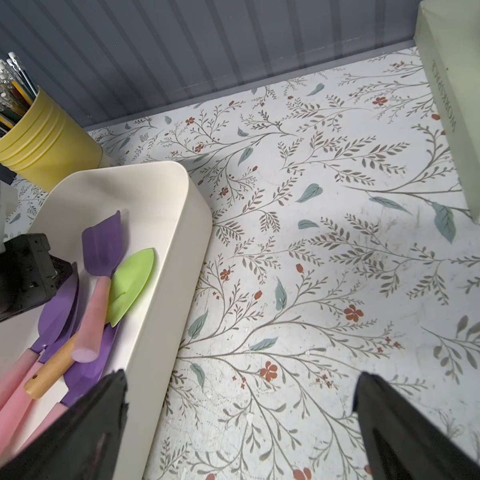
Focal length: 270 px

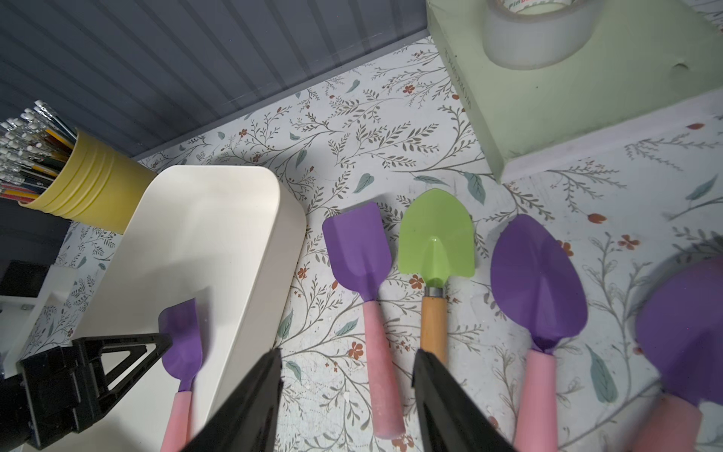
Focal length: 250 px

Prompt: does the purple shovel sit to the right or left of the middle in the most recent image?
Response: right

